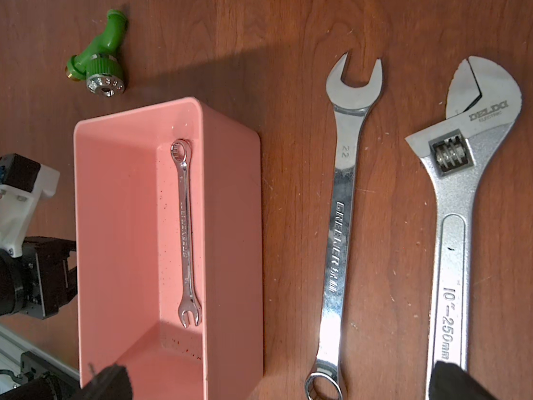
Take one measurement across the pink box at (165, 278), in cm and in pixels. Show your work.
Actual size ≈ 16.3 cm
Edges: (78, 281), (261, 276)
Size in the image = √((261 - 78)² + (281 - 276)²) = 183 px
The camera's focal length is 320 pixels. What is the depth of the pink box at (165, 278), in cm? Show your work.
Distance = focal length × actual size / size in the image = 320 × 16.3 / 183 = 28.5 cm
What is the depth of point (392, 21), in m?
0.227
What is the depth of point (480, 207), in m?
0.203
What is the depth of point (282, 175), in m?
0.276
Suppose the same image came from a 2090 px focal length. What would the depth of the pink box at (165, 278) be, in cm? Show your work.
Distance = focal length × actual size / size in the image = 2090 × 16.3 / 183 = 186.2 cm
